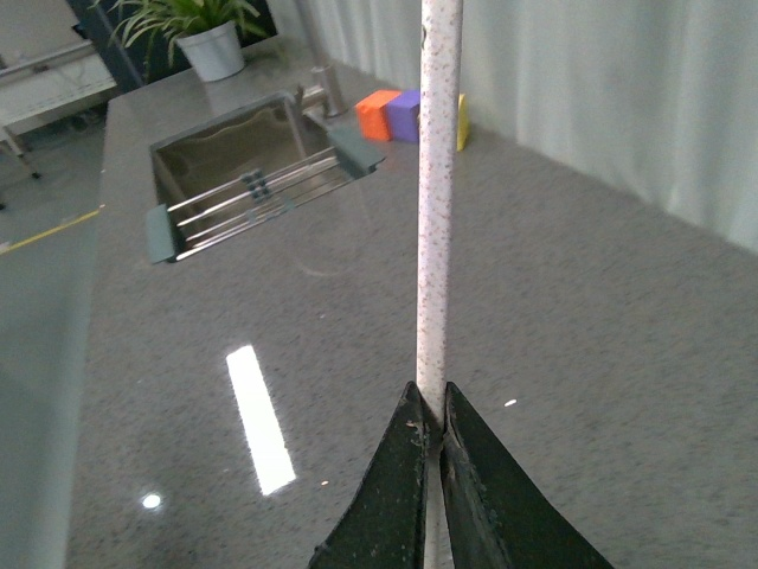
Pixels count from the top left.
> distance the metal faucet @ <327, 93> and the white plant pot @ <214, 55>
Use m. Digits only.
0.615
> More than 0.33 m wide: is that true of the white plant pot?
No.
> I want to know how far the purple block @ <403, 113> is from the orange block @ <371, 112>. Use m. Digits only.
0.066
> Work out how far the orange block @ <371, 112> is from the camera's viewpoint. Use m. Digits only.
0.758
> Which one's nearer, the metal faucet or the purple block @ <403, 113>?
purple block
